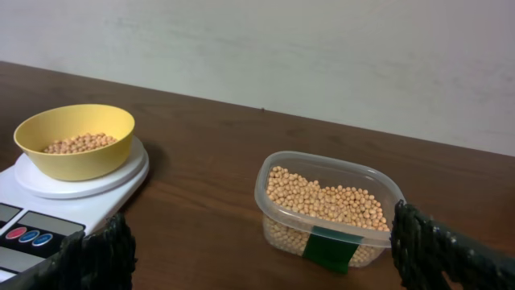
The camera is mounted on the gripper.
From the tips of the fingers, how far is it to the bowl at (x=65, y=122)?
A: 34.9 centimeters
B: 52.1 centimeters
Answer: A
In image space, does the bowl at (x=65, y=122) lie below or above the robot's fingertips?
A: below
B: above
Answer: B
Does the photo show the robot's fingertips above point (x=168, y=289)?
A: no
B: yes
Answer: B
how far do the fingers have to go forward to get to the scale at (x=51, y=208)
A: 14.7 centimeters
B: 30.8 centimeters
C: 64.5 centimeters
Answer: A
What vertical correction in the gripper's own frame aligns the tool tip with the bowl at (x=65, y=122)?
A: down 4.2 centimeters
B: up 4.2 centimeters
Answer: A
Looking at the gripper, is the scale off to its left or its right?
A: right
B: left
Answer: B
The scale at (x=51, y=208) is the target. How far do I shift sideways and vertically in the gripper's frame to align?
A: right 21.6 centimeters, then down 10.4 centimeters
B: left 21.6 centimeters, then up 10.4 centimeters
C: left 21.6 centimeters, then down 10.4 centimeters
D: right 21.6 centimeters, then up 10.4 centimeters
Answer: C
